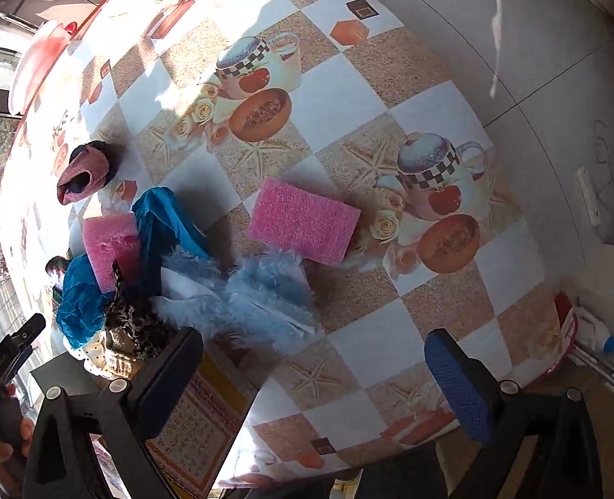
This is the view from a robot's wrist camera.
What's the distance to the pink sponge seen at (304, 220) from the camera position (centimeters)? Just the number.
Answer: 17.8
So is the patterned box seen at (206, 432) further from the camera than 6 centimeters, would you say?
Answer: yes
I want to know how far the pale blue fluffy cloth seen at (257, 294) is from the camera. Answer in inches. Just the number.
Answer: 6.9
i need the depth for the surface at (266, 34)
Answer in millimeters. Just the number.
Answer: 175
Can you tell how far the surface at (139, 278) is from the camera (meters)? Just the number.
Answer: 0.190
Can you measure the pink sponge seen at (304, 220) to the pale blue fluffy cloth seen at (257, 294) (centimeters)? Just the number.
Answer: 5.9
